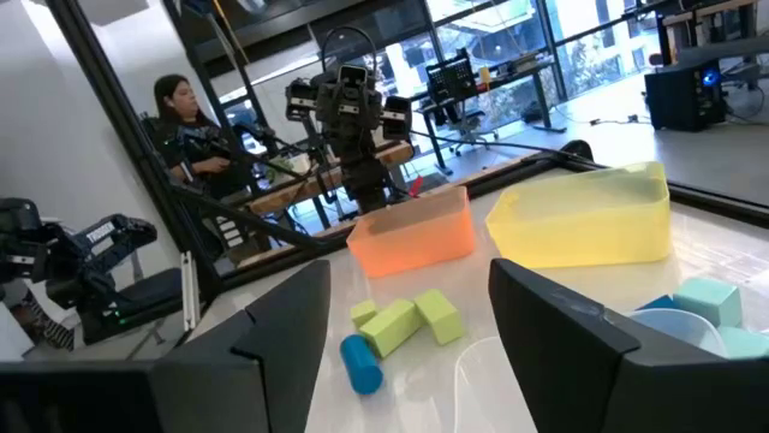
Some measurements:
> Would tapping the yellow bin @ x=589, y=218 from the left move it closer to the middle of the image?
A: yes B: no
B
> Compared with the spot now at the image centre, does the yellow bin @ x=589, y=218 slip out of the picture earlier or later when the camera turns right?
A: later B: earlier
A
